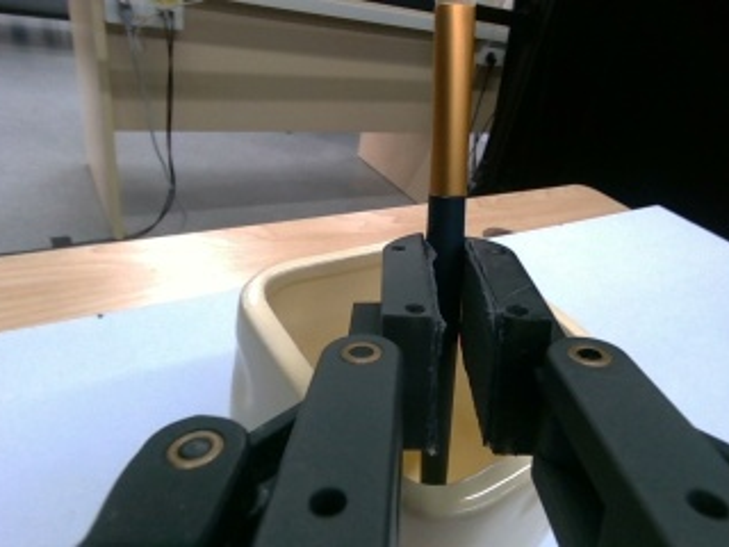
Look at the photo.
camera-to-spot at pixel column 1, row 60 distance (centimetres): 268.0
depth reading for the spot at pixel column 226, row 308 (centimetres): 29.0
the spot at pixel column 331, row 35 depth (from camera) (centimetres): 148.9
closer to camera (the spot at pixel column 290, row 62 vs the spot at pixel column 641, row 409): spot at pixel column 641, row 409
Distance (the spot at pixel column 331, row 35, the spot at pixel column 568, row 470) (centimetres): 160.9
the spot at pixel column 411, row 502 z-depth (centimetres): 7.8
